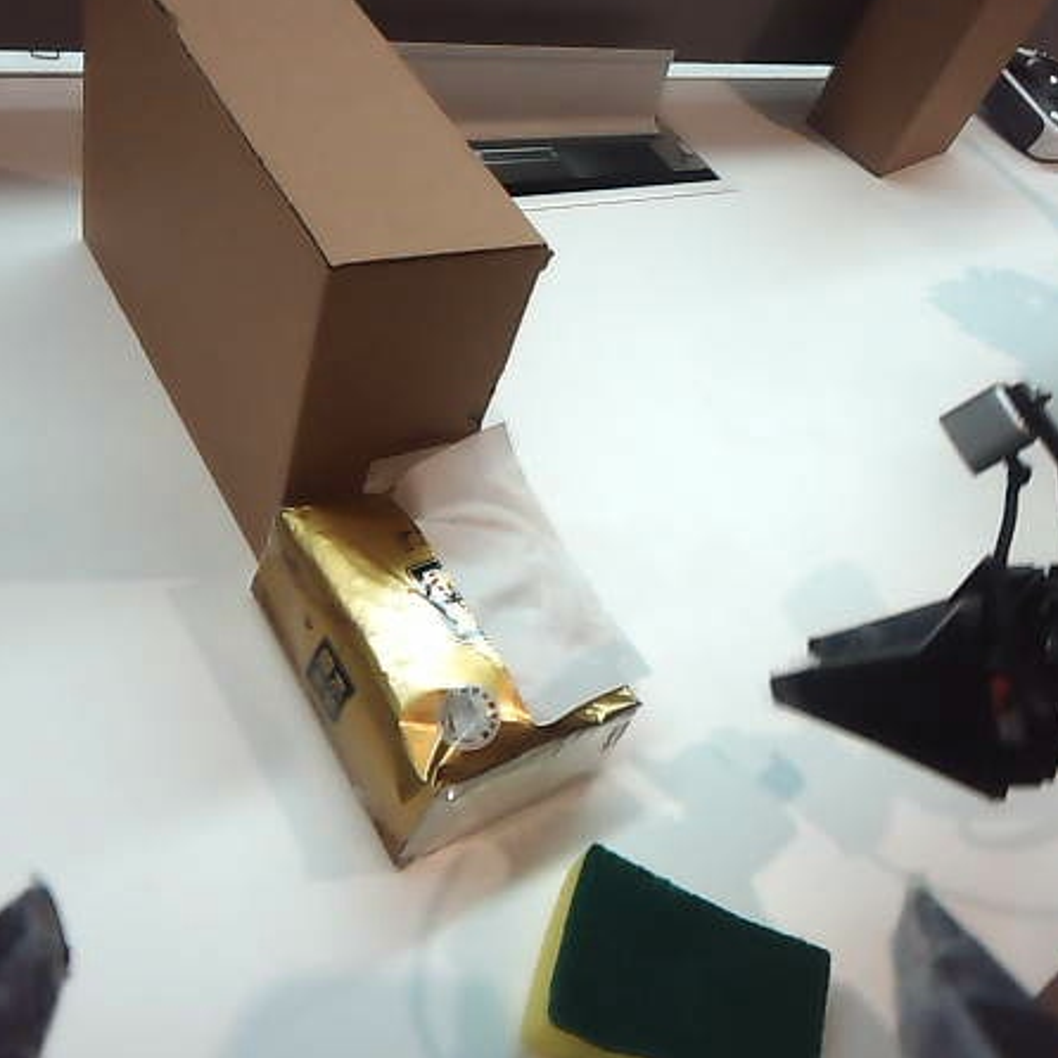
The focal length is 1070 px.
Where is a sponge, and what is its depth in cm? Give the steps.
Pixel: (703, 969)
Endpoints: (539, 953), (829, 953)
Size in pixels = 829 - 539 = 290 px
Real size ≈ 11.2 cm
Depth = focal length · real size / size in pixels = 1070 · 11.2 / 290 = 41.3 cm
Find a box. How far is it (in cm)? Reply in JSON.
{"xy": [300, 212], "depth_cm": 36.1}
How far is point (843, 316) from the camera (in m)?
0.811
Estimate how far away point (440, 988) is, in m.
0.383
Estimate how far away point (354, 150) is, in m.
0.395
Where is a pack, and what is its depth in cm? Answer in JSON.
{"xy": [430, 674], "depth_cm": 39.3}
